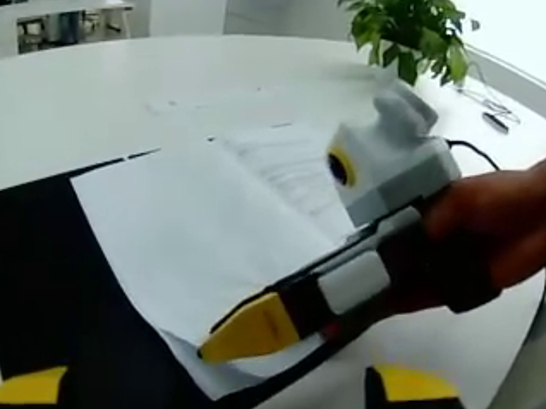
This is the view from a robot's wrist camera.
Estimate depth: the spot at pixel (84, 280). Use mm. Answer in JSON. Answer: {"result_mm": 255}
I'd like the distance from the camera to the spot at pixel (225, 117). Use mm. Answer in JSON. Answer: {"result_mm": 562}
Tell me how far into the scene the spot at pixel (136, 179) sits, measured from the camera. Use mm. Answer in JSON. Answer: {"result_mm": 377}
whats closer to the camera the spot at pixel (42, 406) or the spot at pixel (354, 394)
Answer in JSON. Answer: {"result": "spot at pixel (42, 406)"}
i need the depth for the spot at pixel (371, 244)
Use mm. Answer in JSON. Answer: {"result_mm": 192}
The spot at pixel (172, 61) — depth? Use mm. Answer in JSON. Answer: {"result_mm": 815}
what's the real distance the spot at pixel (172, 61) to the spot at pixel (225, 117)
Use mm. Answer in JSON. Answer: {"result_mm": 371}
